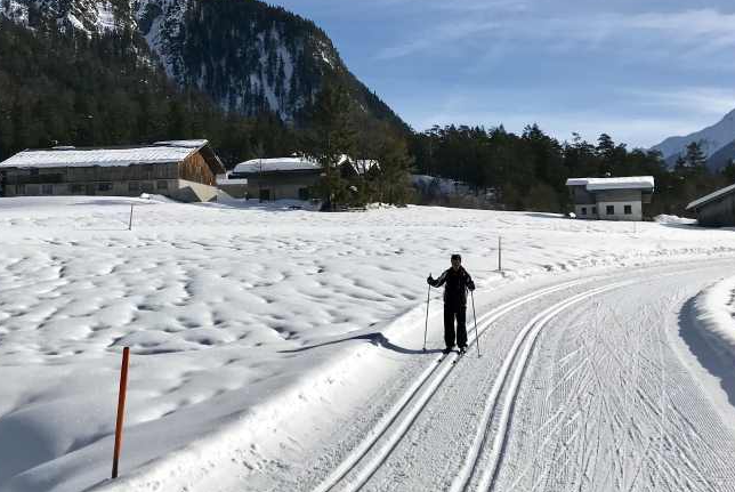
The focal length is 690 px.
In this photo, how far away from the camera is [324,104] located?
5958 cm

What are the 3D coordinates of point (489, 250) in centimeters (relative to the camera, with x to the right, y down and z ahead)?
(523, 16, 3061)

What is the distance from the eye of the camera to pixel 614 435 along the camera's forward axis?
772 cm

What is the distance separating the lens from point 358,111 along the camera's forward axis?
67.3 metres

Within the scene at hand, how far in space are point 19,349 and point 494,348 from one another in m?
9.01

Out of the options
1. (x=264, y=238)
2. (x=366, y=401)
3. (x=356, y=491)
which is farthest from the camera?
(x=264, y=238)

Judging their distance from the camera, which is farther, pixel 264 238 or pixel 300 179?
pixel 300 179

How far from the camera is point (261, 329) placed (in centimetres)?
1463

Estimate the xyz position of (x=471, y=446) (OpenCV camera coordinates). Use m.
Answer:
(1.05, 2.04, 7.31)

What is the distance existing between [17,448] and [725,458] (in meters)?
7.15

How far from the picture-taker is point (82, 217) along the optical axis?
41936 millimetres

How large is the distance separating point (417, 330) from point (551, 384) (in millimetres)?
4693

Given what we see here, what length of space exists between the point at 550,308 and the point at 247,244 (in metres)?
16.5

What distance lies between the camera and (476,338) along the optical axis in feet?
41.2

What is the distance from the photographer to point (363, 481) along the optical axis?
6.40 m

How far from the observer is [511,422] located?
8.13 metres

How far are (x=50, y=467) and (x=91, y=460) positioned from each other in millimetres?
363

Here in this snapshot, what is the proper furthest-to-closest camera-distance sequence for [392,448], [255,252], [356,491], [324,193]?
[324,193] → [255,252] → [392,448] → [356,491]

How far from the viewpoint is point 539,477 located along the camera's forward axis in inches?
255

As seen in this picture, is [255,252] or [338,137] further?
[338,137]

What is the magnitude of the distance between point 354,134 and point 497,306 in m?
44.1

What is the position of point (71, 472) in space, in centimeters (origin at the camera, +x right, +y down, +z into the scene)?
(-264, 200, 611)
